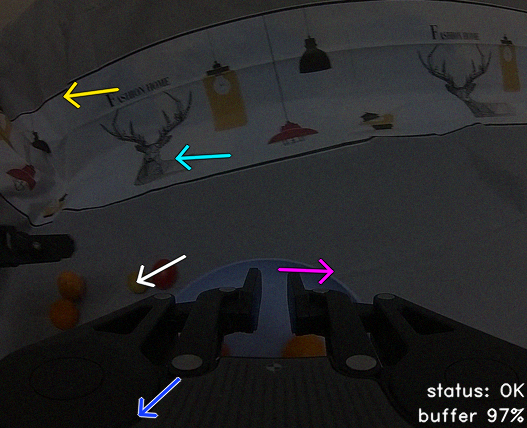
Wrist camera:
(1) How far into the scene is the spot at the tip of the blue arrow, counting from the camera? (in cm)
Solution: 4.0 cm.
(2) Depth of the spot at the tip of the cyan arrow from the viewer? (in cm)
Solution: 49.4 cm.
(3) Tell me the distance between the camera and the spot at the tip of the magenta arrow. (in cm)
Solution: 28.5 cm.
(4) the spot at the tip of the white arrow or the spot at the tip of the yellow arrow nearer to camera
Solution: The spot at the tip of the white arrow.
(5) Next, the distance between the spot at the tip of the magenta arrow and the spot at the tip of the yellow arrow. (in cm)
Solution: 57.2 cm.
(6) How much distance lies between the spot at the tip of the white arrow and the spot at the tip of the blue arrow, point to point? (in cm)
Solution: 29.6 cm.
